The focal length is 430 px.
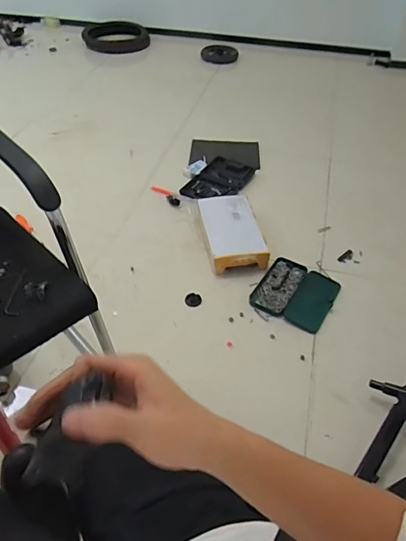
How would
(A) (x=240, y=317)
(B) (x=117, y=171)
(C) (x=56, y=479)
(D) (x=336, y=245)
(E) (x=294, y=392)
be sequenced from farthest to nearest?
(B) (x=117, y=171), (D) (x=336, y=245), (A) (x=240, y=317), (E) (x=294, y=392), (C) (x=56, y=479)

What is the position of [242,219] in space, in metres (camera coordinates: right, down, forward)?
(0.147, -0.190, 1.605)

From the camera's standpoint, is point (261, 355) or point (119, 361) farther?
point (261, 355)

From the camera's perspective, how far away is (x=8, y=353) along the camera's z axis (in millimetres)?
783

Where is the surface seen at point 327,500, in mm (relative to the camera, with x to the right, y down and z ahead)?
(99, 183, 340)

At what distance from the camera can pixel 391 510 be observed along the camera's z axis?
1.161 ft

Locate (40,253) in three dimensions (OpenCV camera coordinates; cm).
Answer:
(-34.3, -3.6, 90.6)

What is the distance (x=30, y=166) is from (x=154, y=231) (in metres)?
0.821

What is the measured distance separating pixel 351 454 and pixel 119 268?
92.0 cm

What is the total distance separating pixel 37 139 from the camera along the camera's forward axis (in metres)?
1.882

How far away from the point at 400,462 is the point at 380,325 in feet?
1.241

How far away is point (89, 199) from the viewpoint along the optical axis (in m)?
1.687

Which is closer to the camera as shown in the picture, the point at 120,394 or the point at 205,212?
the point at 120,394

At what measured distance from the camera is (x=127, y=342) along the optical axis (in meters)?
1.354

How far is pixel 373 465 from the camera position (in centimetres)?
101.4

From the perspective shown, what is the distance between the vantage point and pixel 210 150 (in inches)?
79.11

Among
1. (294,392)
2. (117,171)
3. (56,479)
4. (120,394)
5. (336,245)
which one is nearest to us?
(120,394)

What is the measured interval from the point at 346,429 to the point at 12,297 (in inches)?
34.21

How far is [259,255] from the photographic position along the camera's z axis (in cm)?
148.2

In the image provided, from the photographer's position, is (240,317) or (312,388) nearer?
(312,388)

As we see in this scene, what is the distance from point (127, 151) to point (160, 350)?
3.566 ft

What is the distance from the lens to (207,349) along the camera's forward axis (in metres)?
1.318

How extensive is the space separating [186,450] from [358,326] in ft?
3.653
